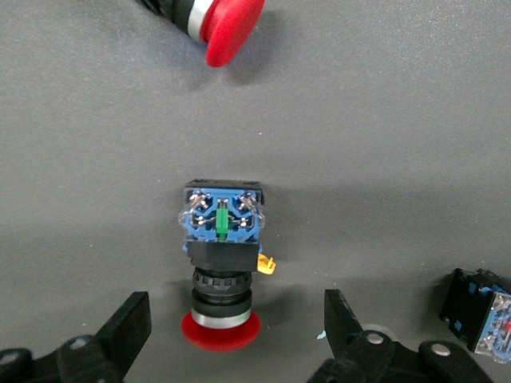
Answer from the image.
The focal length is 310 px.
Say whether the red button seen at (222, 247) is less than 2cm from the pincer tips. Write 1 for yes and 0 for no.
0
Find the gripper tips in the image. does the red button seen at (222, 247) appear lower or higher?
higher
